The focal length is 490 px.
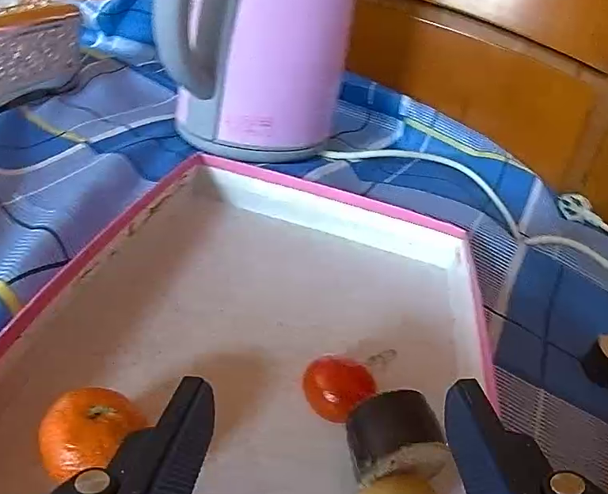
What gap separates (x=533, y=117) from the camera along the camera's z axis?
0.487 m

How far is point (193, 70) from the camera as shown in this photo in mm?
336

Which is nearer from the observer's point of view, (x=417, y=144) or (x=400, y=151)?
(x=400, y=151)

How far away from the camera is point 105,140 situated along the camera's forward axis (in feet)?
1.262

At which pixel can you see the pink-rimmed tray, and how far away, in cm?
[332, 202], 31.4 cm

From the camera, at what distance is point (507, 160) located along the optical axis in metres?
0.496

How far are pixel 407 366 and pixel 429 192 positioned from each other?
0.693ft

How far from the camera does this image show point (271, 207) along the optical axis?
0.323 m

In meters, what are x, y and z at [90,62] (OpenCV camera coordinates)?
(-0.267, -0.229, 0.534)

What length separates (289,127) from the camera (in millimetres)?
391

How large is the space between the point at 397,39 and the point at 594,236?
309mm

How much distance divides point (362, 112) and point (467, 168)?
5.56 inches

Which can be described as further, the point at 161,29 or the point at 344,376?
the point at 161,29

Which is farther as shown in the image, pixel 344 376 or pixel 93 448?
pixel 344 376

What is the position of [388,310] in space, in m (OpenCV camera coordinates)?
(0.047, 0.036, 0.268)

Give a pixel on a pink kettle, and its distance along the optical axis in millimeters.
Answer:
[269,16], 337 millimeters

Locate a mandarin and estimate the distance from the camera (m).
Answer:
(83, 431), 0.130 m

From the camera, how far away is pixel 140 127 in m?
0.420

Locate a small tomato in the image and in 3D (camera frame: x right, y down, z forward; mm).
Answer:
(338,388), at (13, 56, 186)

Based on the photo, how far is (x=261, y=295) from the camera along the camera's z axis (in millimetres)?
257

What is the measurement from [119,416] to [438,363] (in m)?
0.163
